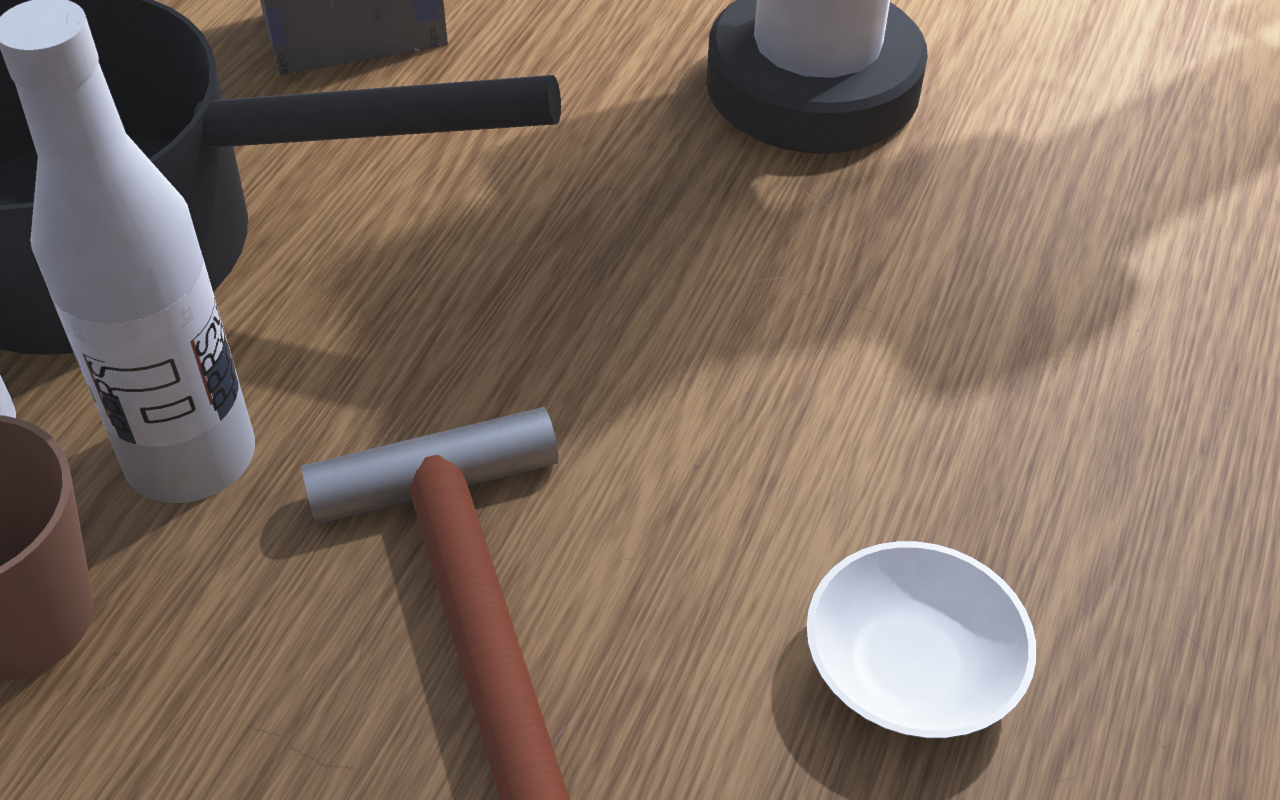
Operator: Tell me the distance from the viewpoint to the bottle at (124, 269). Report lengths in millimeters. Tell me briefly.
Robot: 554 mm or so.
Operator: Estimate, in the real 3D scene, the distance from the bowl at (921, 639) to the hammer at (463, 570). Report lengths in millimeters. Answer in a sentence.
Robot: It comes to 191 mm.
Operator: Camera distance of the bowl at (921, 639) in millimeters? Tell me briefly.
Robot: Approximately 611 mm.
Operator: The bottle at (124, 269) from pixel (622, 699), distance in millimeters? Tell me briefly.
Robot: Straight line: 255 mm.
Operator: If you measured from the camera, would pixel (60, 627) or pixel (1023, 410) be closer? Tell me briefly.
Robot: Going with pixel (60, 627).
